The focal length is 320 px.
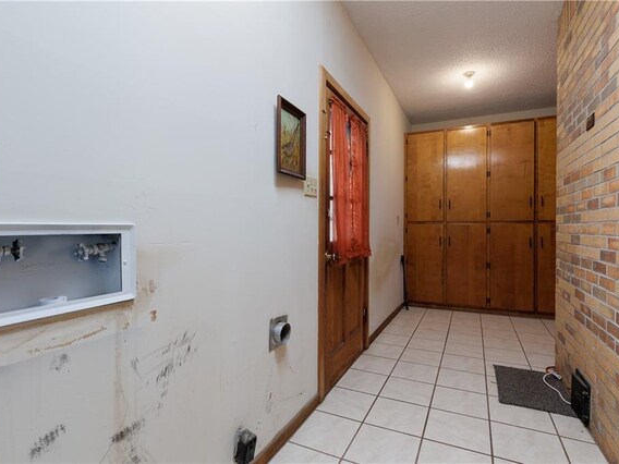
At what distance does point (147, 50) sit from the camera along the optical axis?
961 mm

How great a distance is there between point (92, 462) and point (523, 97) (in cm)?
501

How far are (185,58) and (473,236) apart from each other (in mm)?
4104

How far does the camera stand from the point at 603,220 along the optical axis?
5.27 ft

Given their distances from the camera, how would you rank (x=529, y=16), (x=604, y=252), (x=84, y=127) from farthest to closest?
(x=529, y=16), (x=604, y=252), (x=84, y=127)

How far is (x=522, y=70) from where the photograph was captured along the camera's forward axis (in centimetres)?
328

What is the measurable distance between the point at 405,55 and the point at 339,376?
2.92m

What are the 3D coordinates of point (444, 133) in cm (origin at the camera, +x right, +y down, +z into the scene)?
(181, -133, 431)

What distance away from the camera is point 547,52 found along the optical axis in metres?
2.95

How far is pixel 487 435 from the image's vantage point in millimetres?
1721

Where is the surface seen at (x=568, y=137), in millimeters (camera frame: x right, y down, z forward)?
(1770, -643, 2170)

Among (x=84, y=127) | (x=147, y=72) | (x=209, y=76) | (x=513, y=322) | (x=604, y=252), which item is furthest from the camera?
(x=513, y=322)

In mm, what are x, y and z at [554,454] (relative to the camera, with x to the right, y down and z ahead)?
(1206, 1098, 1566)

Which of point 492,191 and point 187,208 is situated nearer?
point 187,208

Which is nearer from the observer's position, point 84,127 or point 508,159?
point 84,127

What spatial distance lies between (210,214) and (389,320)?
10.1 feet

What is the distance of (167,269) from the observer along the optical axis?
104 centimetres

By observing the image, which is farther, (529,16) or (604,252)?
(529,16)

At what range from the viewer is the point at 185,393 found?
3.62ft

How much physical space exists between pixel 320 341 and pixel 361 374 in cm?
67

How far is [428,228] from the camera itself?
4439 mm

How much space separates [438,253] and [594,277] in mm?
2717

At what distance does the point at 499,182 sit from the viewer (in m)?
4.05
